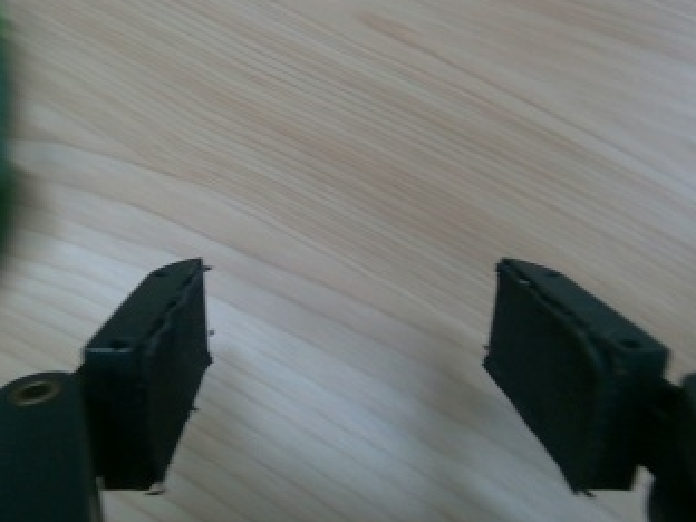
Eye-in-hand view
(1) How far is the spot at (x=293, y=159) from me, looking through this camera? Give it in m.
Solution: Close to 0.146 m.
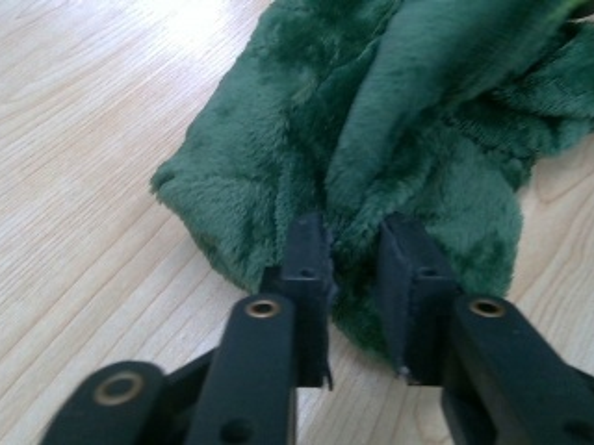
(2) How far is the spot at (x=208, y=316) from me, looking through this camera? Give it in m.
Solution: Close to 0.145 m.
